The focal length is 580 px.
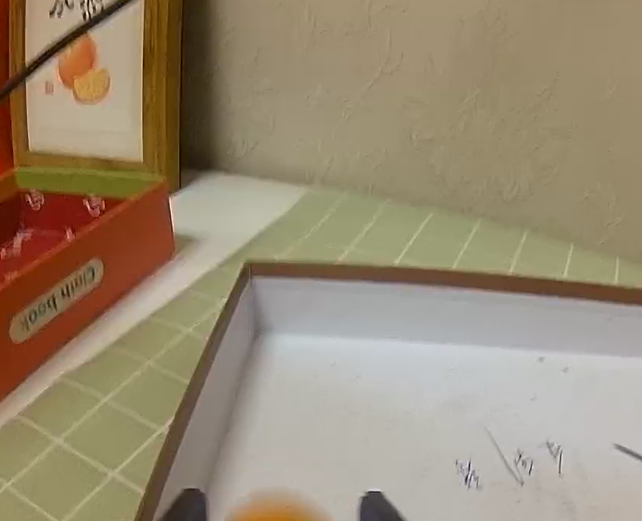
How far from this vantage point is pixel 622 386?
0.277m

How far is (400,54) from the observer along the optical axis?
0.455 m

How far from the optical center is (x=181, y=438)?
7.65 inches

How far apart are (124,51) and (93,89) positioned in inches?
2.19

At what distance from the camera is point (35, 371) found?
0.285m

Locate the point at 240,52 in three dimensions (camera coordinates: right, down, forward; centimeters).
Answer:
(-7.2, -19.9, 51.8)

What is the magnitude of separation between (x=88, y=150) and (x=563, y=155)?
0.439 metres

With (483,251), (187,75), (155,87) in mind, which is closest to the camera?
(483,251)

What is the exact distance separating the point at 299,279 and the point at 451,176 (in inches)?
9.12

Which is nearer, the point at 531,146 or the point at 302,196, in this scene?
the point at 531,146

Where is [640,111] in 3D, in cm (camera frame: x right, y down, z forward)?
(24.2, -12.3, 38.3)

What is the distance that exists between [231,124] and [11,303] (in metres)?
0.338

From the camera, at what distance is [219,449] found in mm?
233

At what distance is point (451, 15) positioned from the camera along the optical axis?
0.422 meters

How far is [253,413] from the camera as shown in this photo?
0.855ft

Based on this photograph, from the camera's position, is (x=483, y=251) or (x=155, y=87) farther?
(x=155, y=87)

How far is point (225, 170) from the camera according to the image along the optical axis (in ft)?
1.903

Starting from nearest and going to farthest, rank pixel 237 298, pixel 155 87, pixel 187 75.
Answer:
1. pixel 237 298
2. pixel 155 87
3. pixel 187 75

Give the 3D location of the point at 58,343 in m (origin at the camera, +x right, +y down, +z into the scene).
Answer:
(-0.149, 0.043, 0.302)

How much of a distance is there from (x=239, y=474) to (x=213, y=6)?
44.2 cm

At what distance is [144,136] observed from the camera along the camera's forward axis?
19.86 inches

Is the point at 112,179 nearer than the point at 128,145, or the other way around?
the point at 112,179

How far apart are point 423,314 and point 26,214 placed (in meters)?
0.339
